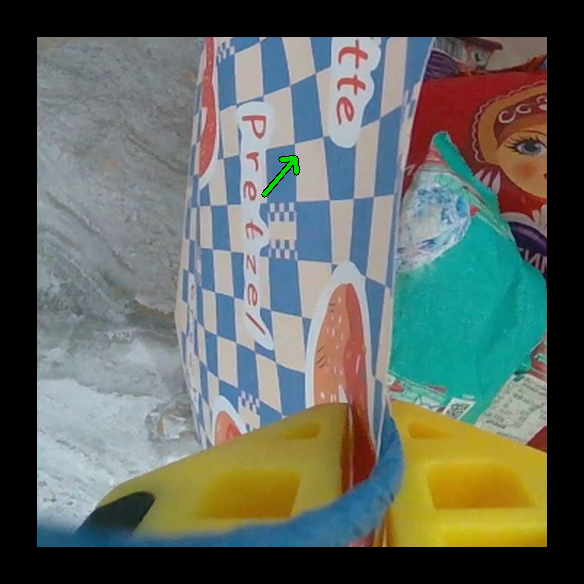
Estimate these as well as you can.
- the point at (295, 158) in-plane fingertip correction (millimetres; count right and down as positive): -14, -32
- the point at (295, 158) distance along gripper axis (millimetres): 42
